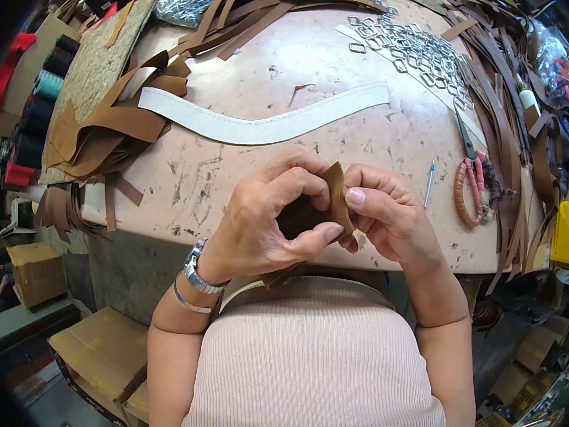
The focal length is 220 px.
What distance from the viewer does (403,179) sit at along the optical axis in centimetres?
14.7

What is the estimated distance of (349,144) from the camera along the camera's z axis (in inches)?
9.56

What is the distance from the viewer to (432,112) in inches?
9.18

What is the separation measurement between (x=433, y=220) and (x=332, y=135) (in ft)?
0.569

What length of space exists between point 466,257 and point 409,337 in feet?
0.497

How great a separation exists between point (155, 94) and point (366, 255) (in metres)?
0.353

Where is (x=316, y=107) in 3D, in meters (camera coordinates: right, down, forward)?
(0.037, -0.128, 0.240)

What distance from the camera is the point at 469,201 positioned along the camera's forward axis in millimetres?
232

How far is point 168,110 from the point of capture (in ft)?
0.784

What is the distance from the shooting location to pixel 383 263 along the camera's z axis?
0.808 ft

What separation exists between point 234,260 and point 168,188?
0.165m

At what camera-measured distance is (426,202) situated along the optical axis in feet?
0.782

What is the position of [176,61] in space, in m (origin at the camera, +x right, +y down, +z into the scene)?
(-0.170, -0.231, 0.245)

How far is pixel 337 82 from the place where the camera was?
0.783 ft

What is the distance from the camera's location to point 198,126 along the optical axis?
0.244 metres

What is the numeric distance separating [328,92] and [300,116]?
5.1 centimetres

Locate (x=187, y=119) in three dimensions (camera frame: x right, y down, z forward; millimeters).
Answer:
(-126, -119, 242)

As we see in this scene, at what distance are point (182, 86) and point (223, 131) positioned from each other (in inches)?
3.65
